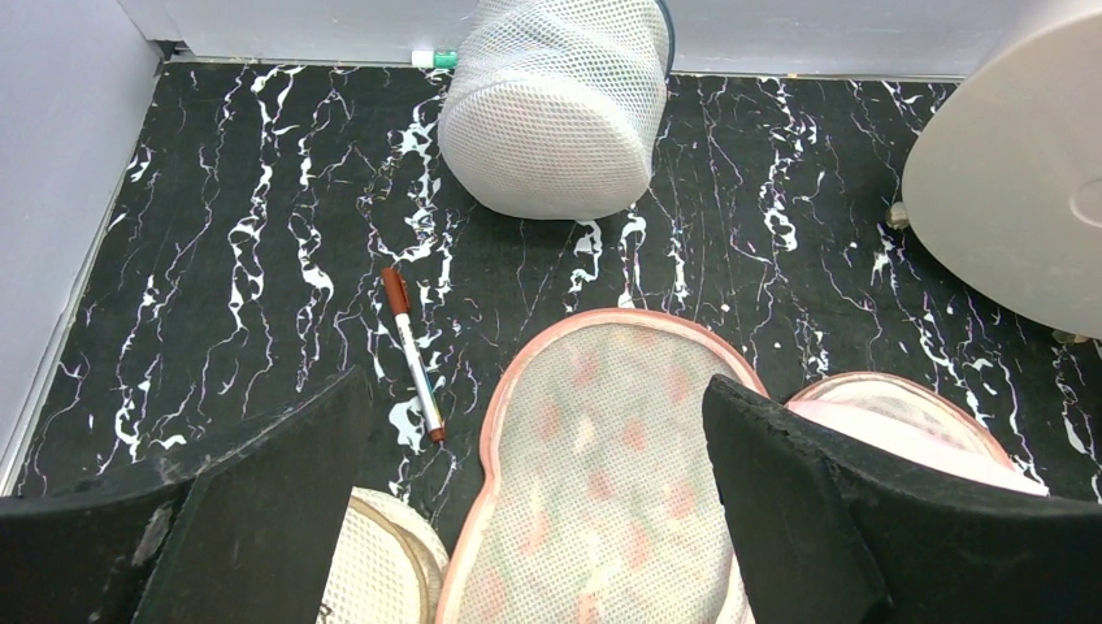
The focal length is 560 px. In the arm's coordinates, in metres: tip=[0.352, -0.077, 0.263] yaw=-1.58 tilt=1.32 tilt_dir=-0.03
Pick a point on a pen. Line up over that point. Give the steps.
Pen: pixel (391, 280)
Spot straight below the gripper: (516, 505)
Offset right in the picture ≈ -0.100 m
Offset up in the picture ≈ 0.163 m
Picture right, in the arm's axes = (cos(yaw), sin(yaw)) = (cos(-1.58), sin(-1.58)) = (-0.009, -1.000)
Picture up, in the arm's axes = (-sin(yaw), cos(yaw)) = (1.000, -0.009)
Move = offset right × picture right + offset up × picture up = -0.100 × (-0.009, -1.000) + 0.163 × (1.000, -0.009) = (0.164, 0.099) m
Goal = tip + move = (0.352, -0.077) + (0.164, 0.099) = (0.516, 0.022) m
Distance to move = √(0.164² + 0.099²) = 0.192 m
Lined up to begin with (within 0.02 m)? 0.192 ≥ 0.02, so no
